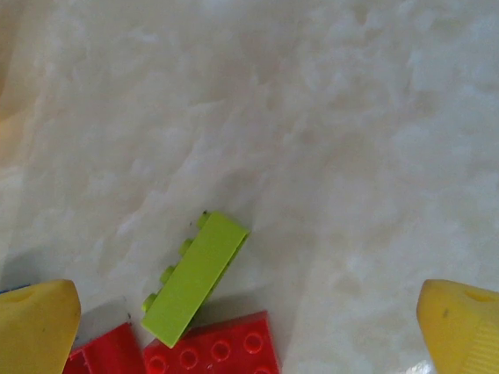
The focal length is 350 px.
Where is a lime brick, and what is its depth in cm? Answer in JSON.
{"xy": [197, 277], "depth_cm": 16.2}
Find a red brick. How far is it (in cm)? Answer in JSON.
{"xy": [217, 352], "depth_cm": 16.4}
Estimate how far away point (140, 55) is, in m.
0.218
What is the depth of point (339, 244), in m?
0.189
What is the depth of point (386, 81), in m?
0.201
